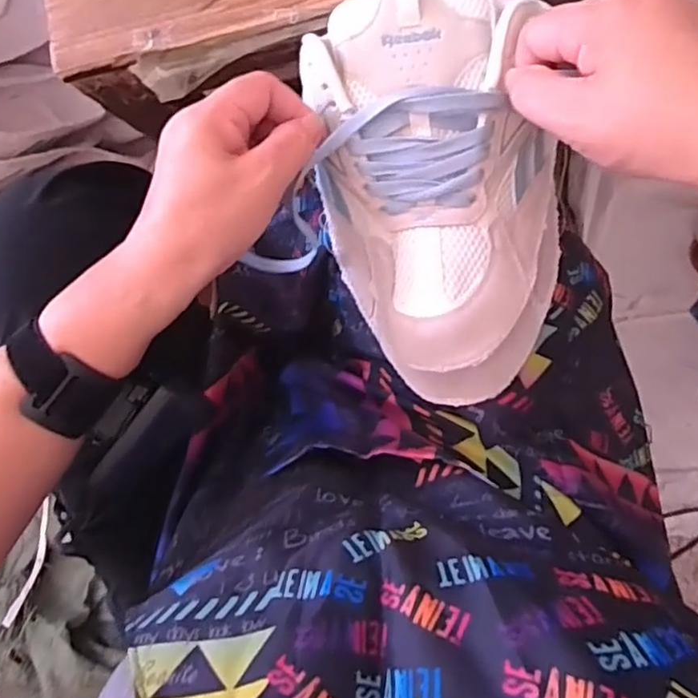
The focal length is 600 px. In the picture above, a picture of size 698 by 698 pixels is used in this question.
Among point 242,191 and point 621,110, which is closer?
point 621,110

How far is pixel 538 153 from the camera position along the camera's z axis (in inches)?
13.81

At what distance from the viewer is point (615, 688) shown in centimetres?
21.1

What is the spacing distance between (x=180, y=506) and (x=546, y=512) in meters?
0.23

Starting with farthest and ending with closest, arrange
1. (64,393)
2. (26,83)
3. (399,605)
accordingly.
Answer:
(26,83)
(64,393)
(399,605)

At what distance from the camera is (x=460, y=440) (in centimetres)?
39.6

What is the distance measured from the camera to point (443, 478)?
343 millimetres

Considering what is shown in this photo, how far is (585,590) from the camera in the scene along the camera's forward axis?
0.25 m

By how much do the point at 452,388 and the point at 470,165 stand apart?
12.7 cm

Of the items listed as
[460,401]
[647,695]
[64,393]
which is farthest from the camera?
[460,401]

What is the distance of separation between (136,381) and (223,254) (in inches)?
3.34

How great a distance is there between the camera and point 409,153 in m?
0.32

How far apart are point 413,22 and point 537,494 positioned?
276 millimetres

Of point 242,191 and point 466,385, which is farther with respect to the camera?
point 466,385

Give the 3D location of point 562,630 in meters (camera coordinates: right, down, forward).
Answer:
(0.077, 0.101, 0.227)

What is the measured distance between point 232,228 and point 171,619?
17.5cm

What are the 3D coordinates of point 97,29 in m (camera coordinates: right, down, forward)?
(-0.157, -0.199, 0.356)

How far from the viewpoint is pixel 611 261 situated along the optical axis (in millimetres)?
761

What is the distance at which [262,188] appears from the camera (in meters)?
0.29

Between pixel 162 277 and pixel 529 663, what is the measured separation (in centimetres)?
21.4

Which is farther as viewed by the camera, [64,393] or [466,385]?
[466,385]

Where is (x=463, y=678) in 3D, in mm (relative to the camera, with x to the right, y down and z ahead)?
(41, 118, 225)

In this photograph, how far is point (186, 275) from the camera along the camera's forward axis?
279 mm
